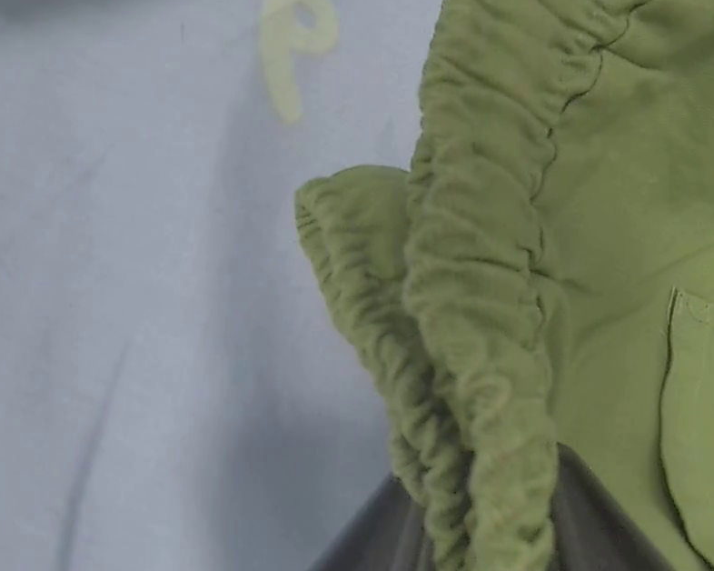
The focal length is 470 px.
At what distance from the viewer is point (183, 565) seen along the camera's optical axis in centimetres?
9.8

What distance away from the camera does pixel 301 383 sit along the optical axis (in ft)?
0.350

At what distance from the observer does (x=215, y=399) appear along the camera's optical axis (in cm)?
10.2

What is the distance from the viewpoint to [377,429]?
111mm

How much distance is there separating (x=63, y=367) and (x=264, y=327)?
4.4 cm

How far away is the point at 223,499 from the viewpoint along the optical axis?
10.1 centimetres

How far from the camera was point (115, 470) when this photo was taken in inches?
3.78

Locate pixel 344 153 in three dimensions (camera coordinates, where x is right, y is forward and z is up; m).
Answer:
(-0.004, 0.110, 0.031)

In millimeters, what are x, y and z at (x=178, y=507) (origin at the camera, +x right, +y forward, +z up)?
(-40, 99, -48)

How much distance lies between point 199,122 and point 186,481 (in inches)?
3.03

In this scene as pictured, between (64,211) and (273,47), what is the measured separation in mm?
60

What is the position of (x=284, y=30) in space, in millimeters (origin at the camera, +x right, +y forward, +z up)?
(-20, 107, 61)

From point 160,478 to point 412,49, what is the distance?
119mm

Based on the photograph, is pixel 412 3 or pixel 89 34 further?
pixel 412 3

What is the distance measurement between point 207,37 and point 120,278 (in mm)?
57

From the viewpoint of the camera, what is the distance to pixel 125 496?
96 millimetres

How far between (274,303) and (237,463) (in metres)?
0.036

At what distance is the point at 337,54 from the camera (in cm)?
11.0

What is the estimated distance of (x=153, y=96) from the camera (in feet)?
0.327
